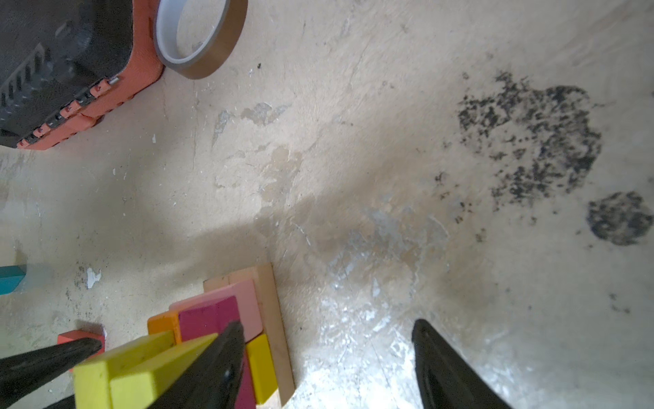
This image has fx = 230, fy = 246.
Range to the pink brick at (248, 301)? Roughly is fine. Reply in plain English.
Its depth is about 13 centimeters.
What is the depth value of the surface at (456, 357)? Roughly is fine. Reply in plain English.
Roughly 7 centimeters from the viewpoint.
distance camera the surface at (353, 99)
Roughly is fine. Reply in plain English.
Around 14 centimeters.
